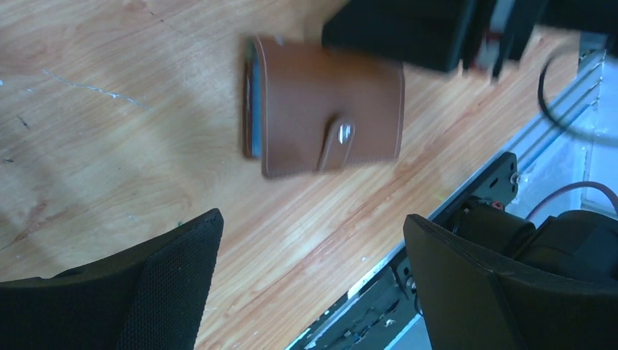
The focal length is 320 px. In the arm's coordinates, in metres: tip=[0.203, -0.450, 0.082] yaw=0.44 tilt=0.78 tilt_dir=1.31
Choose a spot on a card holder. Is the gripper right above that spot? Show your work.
Card holder: pixel (325, 98)
Going straight down, the gripper lands at: (257, 178)
Error right in the picture ≈ 0.039 m
Error up in the picture ≈ 0.050 m
Picture right, in the arm's axes = (cos(yaw), sin(yaw)) = (cos(0.44), sin(0.44)) = (0.905, 0.426)
Picture up, in the arm's axes = (-sin(yaw), cos(yaw)) = (-0.426, 0.905)
Move = error right × picture right + error up × picture up = 0.039 × (0.905, 0.426) + 0.050 × (-0.426, 0.905) = (0.014, 0.062) m
New position = tip + move = (0.203, -0.450) + (0.014, 0.062) = (0.217, -0.388) m
Distance to move = √(0.014² + 0.062²) = 0.064 m
Lined up (within 0.02 m)? 0.064 ≥ 0.02, so no
